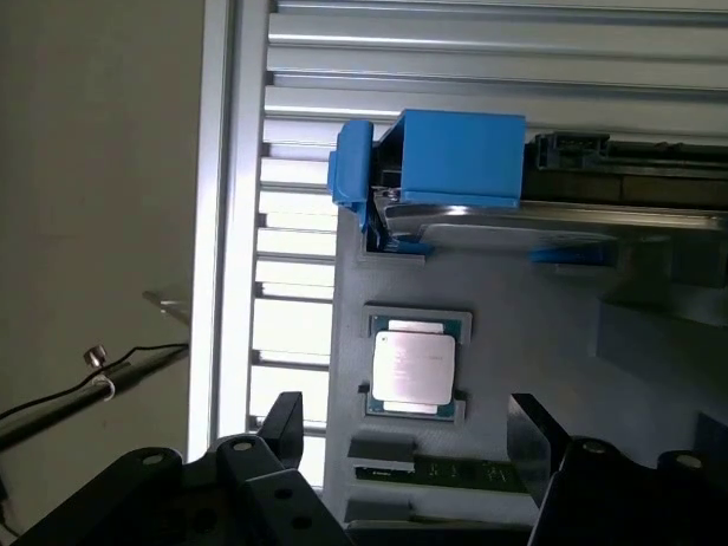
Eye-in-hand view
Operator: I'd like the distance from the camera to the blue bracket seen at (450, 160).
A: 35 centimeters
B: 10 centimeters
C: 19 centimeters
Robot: B: 10 centimeters
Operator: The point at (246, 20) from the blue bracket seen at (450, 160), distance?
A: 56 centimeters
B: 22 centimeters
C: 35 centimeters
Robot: B: 22 centimeters
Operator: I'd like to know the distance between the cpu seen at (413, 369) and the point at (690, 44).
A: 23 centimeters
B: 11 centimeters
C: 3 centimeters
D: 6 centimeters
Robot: A: 23 centimeters
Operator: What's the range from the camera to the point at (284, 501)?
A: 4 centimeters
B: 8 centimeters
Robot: B: 8 centimeters
